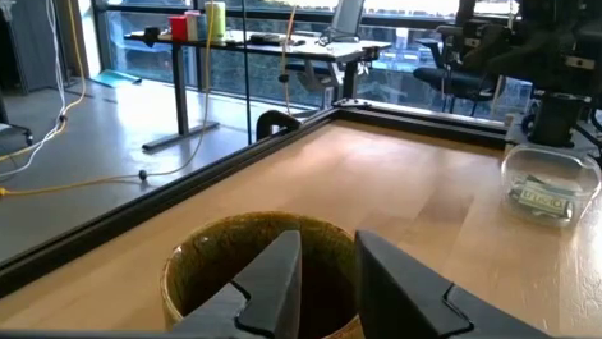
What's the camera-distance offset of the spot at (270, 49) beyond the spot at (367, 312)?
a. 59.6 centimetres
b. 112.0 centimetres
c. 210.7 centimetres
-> c.
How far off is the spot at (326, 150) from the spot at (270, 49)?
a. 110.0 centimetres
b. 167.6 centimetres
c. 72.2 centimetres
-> b.
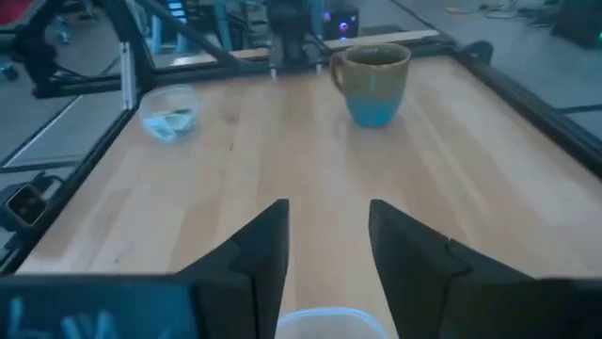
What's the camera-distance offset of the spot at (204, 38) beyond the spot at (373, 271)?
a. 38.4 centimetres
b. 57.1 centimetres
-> a.
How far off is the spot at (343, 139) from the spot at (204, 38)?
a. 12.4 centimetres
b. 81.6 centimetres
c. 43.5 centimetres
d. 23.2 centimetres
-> c.
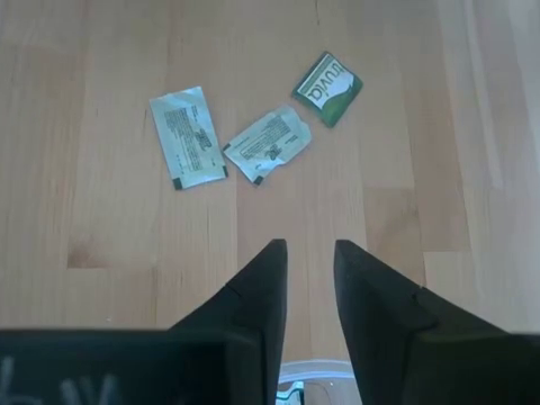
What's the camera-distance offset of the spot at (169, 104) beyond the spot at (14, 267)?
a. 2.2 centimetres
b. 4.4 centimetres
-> b.
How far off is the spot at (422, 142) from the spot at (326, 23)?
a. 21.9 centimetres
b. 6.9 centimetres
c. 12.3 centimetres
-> c.
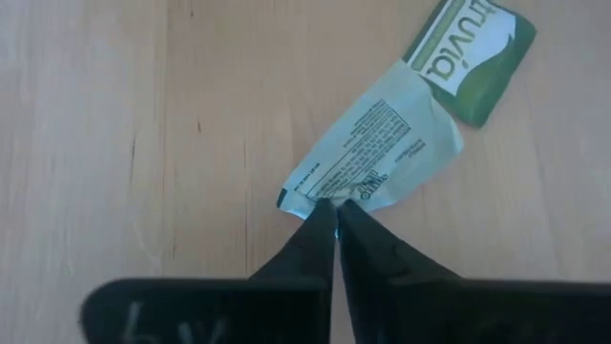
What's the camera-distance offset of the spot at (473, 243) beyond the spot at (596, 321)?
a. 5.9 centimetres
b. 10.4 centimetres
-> a.
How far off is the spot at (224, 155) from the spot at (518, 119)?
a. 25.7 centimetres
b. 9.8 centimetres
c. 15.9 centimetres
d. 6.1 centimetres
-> b.
